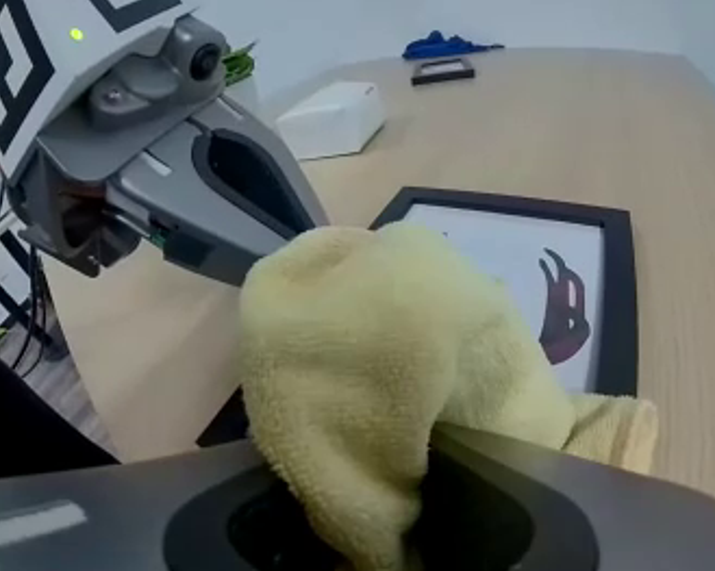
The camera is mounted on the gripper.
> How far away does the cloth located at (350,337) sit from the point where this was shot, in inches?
2.9 inches
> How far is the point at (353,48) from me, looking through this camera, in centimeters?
91.7 centimeters
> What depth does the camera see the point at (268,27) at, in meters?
1.015 meters
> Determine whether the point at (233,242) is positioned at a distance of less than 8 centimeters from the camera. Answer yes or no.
No
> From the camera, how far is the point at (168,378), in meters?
0.181 meters
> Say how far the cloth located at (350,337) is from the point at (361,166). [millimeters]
272 millimeters
